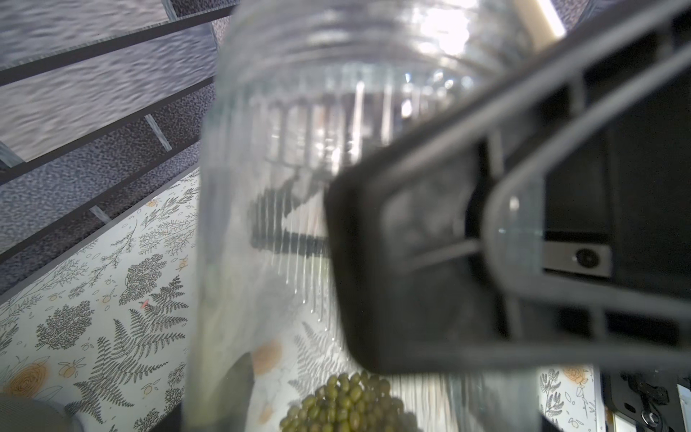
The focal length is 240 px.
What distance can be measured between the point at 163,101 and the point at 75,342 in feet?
1.23

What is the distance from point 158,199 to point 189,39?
0.925 feet

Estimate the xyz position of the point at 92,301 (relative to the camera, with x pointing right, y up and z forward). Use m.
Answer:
(-0.355, -0.112, 0.334)

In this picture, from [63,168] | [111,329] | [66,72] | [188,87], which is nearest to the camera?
[111,329]

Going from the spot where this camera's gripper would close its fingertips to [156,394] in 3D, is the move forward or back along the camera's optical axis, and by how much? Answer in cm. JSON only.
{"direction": "forward", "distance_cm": 17.9}

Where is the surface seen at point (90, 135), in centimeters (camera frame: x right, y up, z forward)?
(-40.5, 11.6, 37.9)

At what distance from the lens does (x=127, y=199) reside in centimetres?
45.4

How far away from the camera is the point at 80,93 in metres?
0.35

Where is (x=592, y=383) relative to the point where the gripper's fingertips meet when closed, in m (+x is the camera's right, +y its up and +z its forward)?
(0.294, -0.141, 0.197)

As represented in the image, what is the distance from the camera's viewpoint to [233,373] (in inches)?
5.02

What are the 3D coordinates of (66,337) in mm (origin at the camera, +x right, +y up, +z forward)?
(-358, -145, 306)

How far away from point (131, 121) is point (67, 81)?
0.08 metres

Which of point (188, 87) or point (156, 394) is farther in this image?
point (188, 87)

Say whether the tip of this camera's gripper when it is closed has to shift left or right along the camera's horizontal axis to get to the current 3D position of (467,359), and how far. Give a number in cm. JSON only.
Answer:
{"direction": "right", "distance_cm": 2.5}

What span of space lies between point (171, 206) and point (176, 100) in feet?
0.64

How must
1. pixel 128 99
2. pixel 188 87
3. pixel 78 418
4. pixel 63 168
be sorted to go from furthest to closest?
pixel 188 87 → pixel 128 99 → pixel 63 168 → pixel 78 418

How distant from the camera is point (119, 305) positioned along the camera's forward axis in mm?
332

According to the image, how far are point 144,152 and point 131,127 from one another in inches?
1.78

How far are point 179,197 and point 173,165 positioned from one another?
9.8cm

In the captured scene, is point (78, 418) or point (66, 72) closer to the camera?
point (78, 418)

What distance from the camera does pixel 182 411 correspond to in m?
0.07

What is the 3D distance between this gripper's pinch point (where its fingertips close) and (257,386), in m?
0.03

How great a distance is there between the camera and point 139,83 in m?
0.41

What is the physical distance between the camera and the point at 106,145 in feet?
1.31

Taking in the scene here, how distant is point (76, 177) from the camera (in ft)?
1.25

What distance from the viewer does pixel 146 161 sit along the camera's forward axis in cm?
45.7

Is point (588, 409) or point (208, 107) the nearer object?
point (588, 409)
